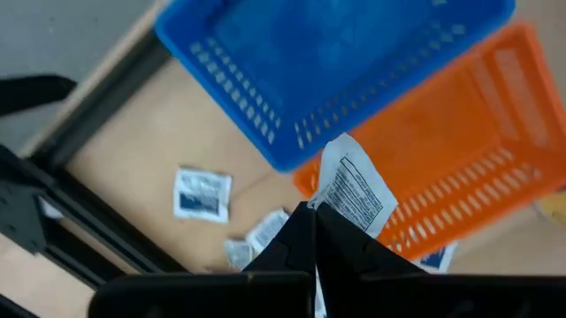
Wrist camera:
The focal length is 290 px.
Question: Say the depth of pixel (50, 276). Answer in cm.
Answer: 28.5

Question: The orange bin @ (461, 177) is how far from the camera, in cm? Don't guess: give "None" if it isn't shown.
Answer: 22.5

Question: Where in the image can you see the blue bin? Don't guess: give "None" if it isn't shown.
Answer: (335, 62)

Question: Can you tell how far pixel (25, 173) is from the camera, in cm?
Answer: 21.4

